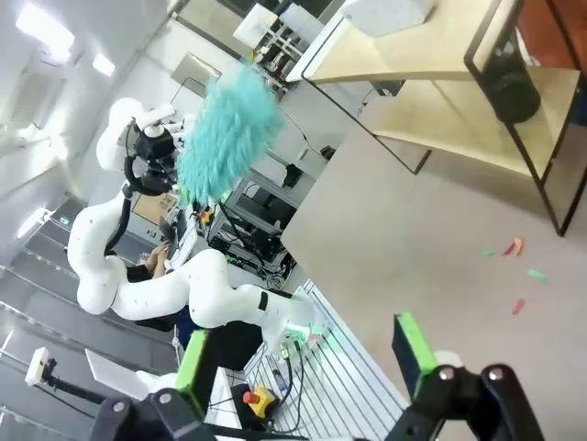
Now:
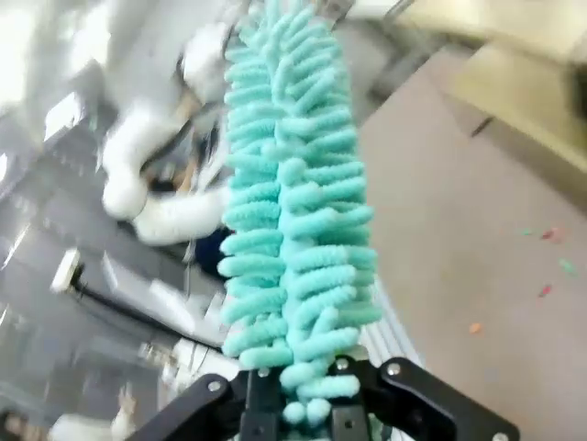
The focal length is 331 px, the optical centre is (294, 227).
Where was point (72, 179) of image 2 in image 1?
[51, 276]
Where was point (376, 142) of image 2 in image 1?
[329, 199]
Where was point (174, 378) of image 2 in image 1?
out of view
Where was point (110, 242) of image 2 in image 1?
[97, 335]
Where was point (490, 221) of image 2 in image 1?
[449, 252]
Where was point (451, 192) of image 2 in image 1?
[406, 232]
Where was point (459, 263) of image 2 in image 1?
[425, 300]
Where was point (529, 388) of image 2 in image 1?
hidden
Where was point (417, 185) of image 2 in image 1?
[373, 232]
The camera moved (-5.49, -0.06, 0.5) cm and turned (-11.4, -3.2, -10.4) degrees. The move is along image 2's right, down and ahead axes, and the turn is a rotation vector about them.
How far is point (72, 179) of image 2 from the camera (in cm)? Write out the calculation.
Same point in image 1: (51, 276)
Lens distortion: too large to triangulate
Depth by eye ~ 327.2 cm
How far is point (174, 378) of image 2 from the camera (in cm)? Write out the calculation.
Same point in image 1: out of view, so can't triangulate
Depth by eye ~ 114.1 cm
